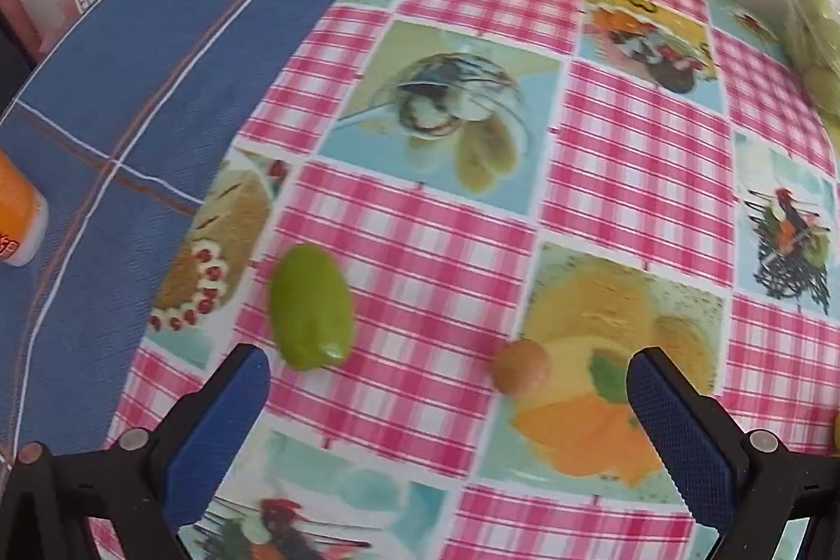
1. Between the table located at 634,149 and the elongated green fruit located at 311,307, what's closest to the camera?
The elongated green fruit
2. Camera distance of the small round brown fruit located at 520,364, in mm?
Approx. 168 millimetres
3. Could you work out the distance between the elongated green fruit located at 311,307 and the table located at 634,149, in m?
Approx. 0.200 metres
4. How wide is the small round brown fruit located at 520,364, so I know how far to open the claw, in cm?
Approx. 2.5 centimetres
